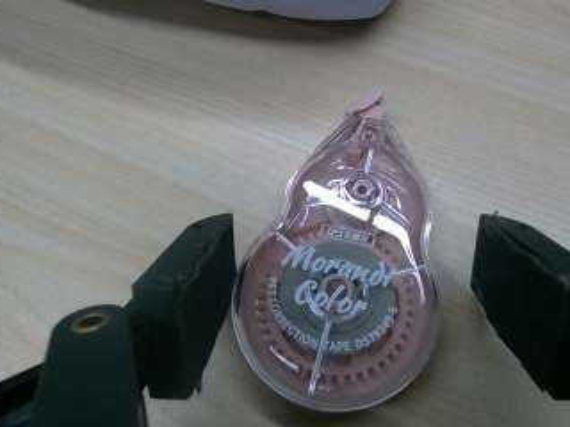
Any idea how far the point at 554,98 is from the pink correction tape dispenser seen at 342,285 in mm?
116mm.
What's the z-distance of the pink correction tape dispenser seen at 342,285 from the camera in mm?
81mm.
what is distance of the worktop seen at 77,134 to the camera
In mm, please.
143mm.
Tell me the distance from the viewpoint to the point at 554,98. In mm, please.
132mm.
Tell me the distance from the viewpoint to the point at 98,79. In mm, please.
154mm.
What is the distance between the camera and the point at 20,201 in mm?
132mm.
